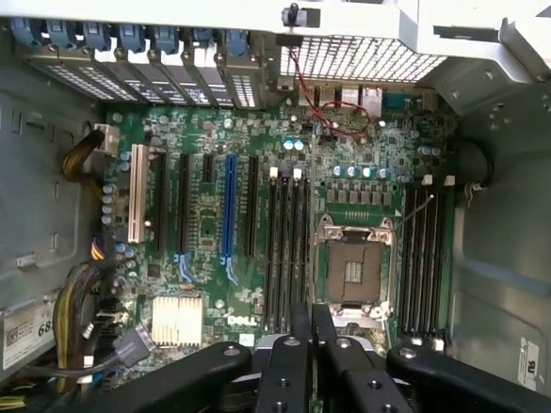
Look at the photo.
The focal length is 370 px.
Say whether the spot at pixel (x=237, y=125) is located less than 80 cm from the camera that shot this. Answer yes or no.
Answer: yes
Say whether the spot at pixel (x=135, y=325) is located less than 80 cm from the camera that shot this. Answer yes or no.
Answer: yes
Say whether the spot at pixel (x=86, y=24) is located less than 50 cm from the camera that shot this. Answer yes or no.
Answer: yes
